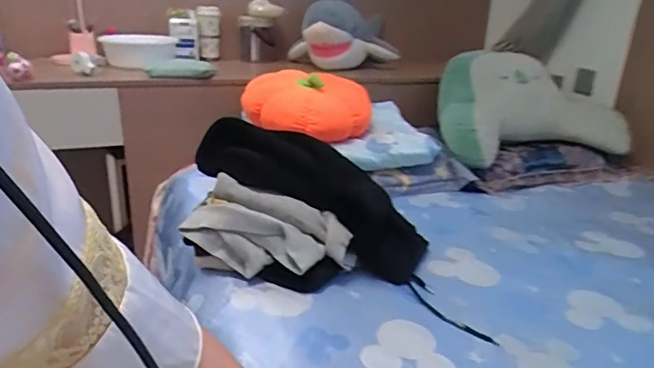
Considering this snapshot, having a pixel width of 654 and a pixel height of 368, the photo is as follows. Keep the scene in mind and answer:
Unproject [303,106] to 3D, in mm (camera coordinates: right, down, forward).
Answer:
(-57, -188, 1205)

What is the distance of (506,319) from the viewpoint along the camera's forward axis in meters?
0.807

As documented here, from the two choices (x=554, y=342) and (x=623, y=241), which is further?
(x=623, y=241)

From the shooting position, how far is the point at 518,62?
1.497 m

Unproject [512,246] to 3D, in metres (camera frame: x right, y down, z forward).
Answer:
(0.396, 0.133, 1.055)

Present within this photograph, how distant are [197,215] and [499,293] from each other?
1.824ft

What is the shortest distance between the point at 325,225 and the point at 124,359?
2.014 ft

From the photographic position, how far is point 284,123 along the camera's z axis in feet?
4.014

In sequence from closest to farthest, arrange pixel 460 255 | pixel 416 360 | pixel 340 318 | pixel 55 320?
pixel 55 320 < pixel 416 360 < pixel 340 318 < pixel 460 255

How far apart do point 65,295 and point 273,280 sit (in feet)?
2.166

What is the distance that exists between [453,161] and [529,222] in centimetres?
27.2

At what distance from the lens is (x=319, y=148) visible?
2.951 ft

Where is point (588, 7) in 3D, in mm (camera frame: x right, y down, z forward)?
(1034, -699, 1953)

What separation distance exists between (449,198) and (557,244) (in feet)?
0.986

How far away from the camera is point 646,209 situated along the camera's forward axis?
1.280 meters

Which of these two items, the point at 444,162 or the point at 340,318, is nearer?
the point at 340,318

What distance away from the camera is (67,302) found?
219 mm

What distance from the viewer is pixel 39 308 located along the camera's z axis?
214 mm

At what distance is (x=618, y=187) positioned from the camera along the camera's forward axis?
1.416 meters

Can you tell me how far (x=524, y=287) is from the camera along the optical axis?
0.915m

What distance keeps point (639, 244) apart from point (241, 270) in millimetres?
871

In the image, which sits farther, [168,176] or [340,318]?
[168,176]

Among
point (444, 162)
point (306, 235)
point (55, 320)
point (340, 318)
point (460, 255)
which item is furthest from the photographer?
point (444, 162)
